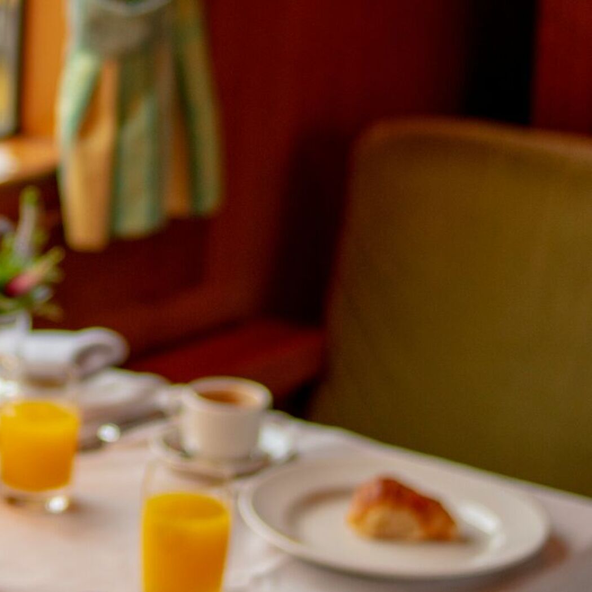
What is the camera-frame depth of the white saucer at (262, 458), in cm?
203.0
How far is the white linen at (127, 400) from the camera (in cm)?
213.8
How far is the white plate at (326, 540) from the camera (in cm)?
192.2
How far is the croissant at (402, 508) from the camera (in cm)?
189.2
